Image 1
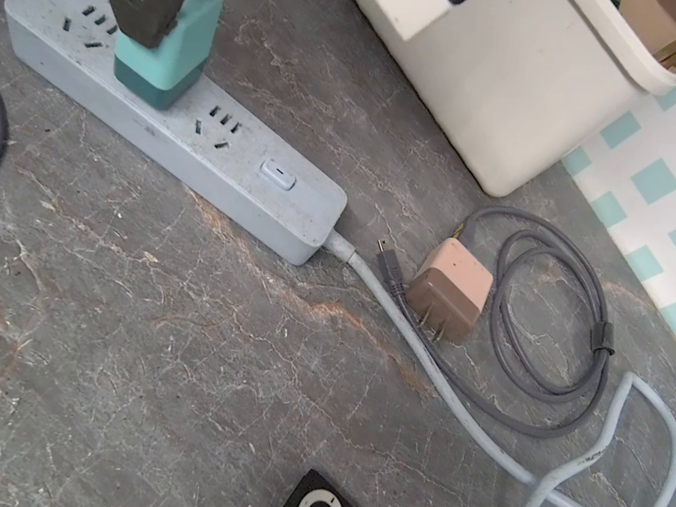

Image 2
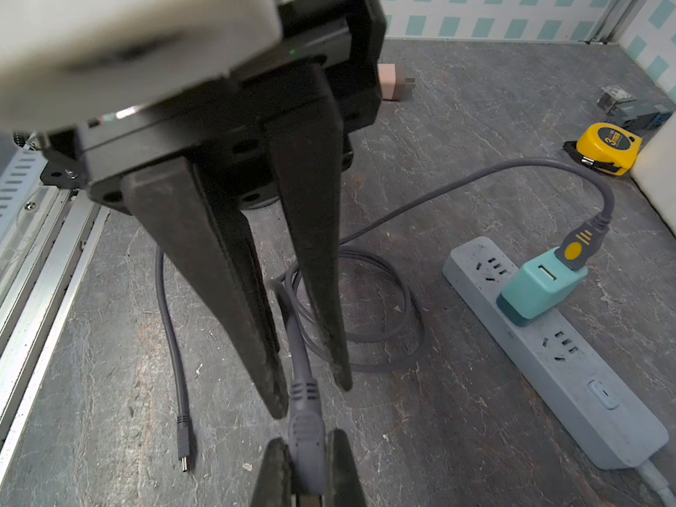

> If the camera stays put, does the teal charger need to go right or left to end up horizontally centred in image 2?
Left
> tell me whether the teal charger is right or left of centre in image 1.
Left
